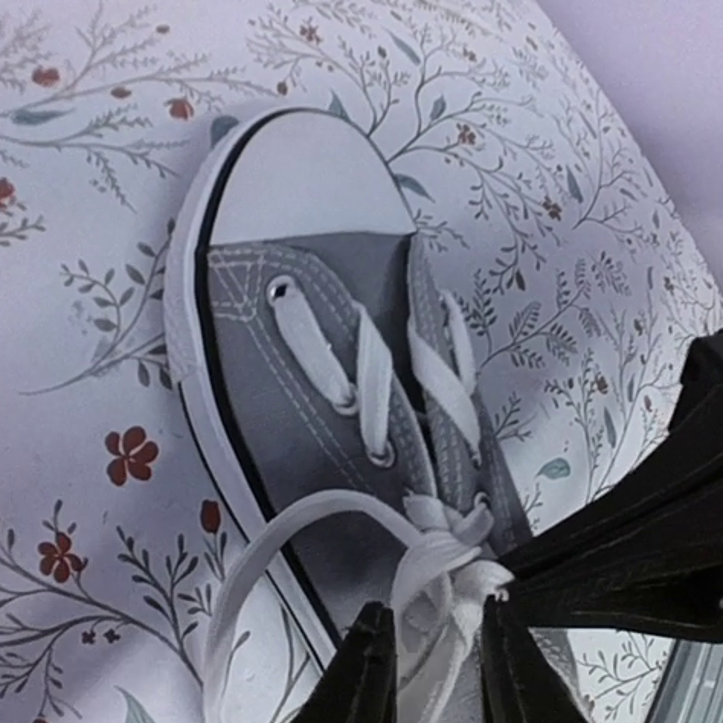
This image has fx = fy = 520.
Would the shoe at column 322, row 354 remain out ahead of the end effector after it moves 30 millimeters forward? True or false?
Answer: true
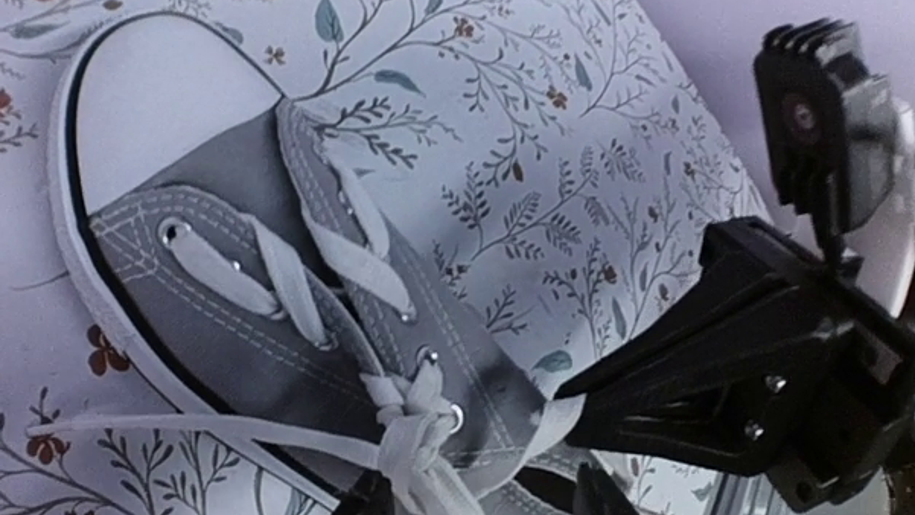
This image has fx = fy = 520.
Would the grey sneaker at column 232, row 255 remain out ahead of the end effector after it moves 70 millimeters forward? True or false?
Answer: false
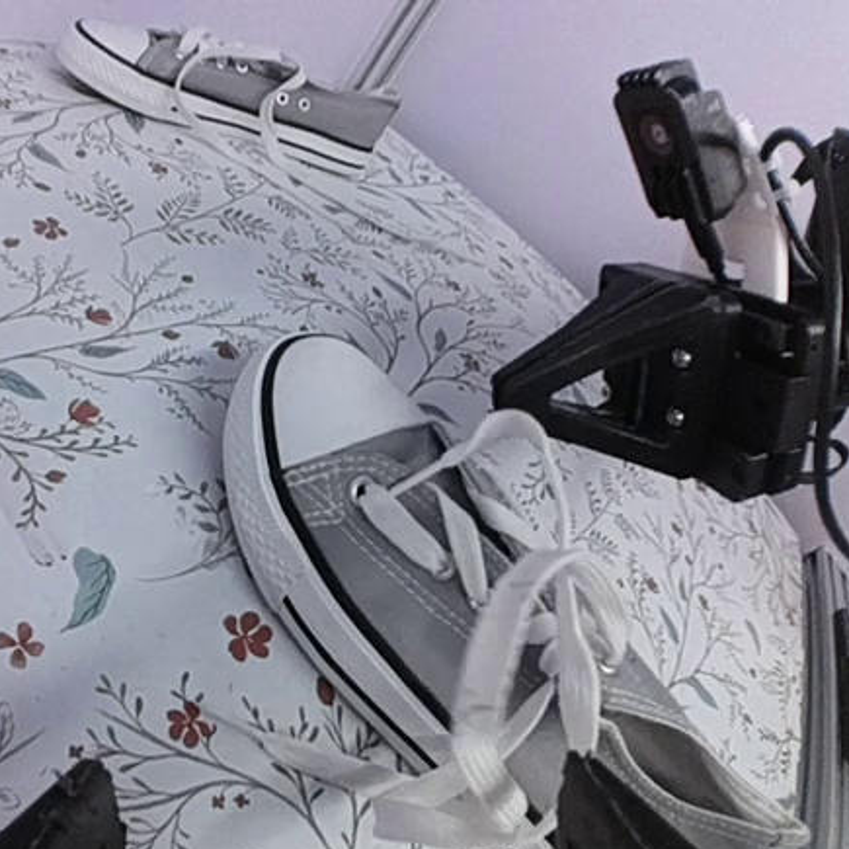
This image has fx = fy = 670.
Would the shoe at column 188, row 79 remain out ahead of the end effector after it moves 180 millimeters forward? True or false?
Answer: true
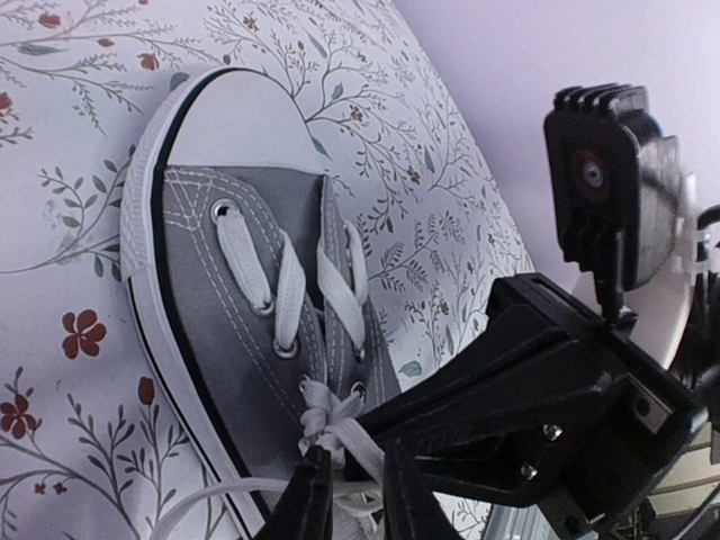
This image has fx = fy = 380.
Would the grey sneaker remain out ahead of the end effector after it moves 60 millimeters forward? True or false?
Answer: false
